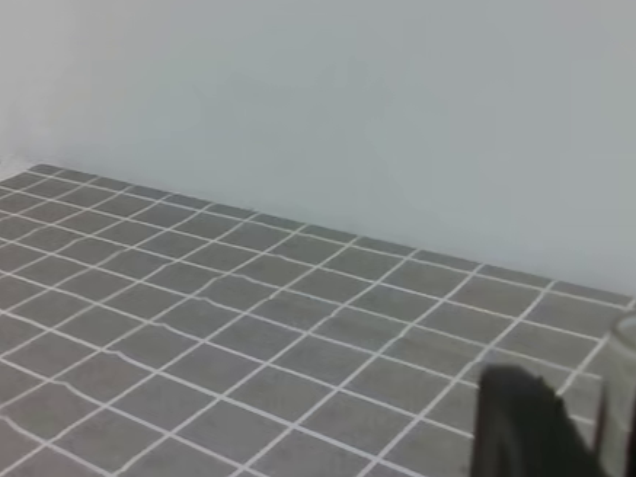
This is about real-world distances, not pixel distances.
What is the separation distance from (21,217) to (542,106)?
1.367 ft

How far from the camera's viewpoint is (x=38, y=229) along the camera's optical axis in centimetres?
68.3

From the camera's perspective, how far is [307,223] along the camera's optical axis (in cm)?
67.0

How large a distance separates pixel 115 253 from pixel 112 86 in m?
0.18

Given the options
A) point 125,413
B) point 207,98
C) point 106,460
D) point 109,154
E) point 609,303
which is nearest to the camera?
point 106,460

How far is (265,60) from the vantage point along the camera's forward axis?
0.64 metres

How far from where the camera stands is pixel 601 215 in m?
0.54

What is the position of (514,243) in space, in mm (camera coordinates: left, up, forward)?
(-125, -3, 580)

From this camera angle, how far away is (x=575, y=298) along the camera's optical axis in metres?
0.54

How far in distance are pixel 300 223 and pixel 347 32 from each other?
0.15m

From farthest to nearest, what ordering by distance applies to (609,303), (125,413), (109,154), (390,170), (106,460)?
(109,154), (390,170), (609,303), (125,413), (106,460)

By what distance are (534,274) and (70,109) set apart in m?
0.44

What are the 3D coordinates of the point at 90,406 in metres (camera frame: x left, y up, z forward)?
(0.118, -0.088, 0.453)

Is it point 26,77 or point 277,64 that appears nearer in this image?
point 277,64

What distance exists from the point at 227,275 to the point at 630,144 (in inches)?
10.17

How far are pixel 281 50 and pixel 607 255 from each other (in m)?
0.26

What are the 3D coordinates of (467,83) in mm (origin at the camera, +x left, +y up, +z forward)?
(-91, 95, 554)

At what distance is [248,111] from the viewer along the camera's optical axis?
66.4cm

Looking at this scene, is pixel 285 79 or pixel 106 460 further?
pixel 285 79

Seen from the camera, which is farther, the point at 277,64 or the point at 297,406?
the point at 277,64

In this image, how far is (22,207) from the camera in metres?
0.73

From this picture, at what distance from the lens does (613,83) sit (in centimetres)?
50.6

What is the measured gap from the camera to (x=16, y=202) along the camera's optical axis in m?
0.74
